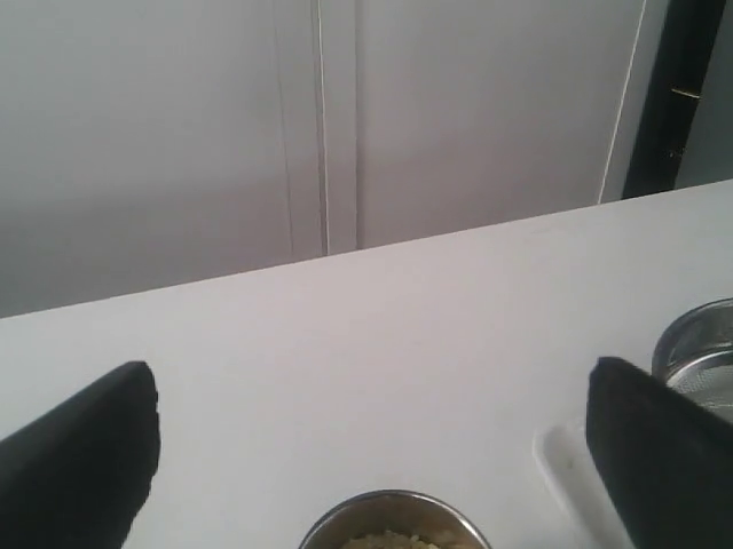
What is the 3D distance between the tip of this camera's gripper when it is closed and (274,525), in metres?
0.201

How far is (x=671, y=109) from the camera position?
1.139m

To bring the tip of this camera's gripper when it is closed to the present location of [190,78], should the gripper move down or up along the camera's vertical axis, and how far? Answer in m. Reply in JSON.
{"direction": "up", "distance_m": 0.274}

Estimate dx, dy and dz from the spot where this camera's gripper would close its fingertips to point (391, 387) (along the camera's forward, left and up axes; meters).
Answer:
(0.242, -0.015, -0.057)

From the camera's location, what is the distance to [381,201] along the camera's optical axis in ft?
3.362

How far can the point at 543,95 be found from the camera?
1043 mm

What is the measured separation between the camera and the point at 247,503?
0.964 ft

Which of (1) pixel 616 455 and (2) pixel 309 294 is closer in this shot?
(1) pixel 616 455

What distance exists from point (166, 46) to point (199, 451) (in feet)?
2.042

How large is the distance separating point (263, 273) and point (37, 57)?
494 mm

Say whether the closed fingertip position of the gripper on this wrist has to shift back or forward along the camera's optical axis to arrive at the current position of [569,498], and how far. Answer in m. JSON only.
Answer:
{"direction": "forward", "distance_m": 0.169}

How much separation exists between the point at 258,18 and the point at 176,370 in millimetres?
589

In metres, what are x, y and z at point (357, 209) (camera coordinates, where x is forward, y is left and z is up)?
(1.015, 0.013, 0.071)

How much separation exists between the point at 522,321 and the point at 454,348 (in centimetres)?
6.2

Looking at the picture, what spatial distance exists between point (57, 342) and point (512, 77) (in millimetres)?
851

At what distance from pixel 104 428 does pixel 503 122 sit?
1.022 meters

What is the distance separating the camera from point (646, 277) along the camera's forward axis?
0.468m

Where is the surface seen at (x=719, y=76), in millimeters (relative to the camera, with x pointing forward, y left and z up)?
(1028, -640, 313)

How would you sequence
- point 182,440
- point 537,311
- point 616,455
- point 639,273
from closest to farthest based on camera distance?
point 616,455 < point 182,440 < point 537,311 < point 639,273

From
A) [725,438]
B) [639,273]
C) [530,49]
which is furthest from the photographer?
[530,49]

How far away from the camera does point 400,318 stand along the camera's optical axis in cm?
42.1

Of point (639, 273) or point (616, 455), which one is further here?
point (639, 273)

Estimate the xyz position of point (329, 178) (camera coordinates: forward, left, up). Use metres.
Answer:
(0.963, 0.061, 0.121)

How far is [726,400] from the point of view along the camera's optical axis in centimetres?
31.5

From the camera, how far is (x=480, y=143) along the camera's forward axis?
3.417ft

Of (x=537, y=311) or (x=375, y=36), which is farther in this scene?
(x=375, y=36)

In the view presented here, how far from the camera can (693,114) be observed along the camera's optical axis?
109.7 cm
